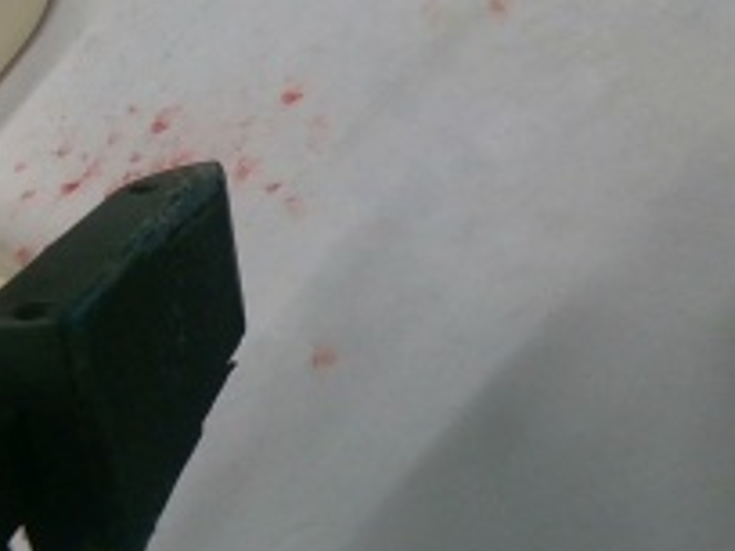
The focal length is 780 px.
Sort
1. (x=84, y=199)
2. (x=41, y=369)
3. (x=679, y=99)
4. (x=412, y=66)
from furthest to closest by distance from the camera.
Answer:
(x=84, y=199) → (x=412, y=66) → (x=679, y=99) → (x=41, y=369)

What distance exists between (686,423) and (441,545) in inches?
1.55

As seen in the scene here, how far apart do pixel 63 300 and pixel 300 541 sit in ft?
0.209

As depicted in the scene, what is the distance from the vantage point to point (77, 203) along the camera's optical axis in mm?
179

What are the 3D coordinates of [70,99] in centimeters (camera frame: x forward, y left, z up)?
(19.6, 6.9, 4.2)

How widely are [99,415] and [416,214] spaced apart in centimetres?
7.3

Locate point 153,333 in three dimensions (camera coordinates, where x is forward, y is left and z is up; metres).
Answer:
(0.089, 0.022, -0.006)

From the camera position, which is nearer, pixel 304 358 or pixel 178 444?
pixel 178 444

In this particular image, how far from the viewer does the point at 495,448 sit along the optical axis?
11.6 cm

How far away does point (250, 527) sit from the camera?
0.130 meters

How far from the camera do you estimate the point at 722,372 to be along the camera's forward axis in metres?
0.105

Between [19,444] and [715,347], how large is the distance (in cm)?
8.6

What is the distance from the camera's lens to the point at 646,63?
0.130 metres

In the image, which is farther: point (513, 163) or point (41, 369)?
point (513, 163)

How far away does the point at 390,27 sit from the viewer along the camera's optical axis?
16.0 centimetres

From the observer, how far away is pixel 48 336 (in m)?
0.074

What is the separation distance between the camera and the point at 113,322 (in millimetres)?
81

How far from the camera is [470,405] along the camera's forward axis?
120mm

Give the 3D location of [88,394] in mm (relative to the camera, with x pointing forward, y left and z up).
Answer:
(77, 25, -11)

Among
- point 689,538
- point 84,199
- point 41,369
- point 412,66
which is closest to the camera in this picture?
point 41,369

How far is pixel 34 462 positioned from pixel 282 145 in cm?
9.2

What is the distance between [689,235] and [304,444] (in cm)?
7.0

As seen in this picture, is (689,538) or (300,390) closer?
(689,538)
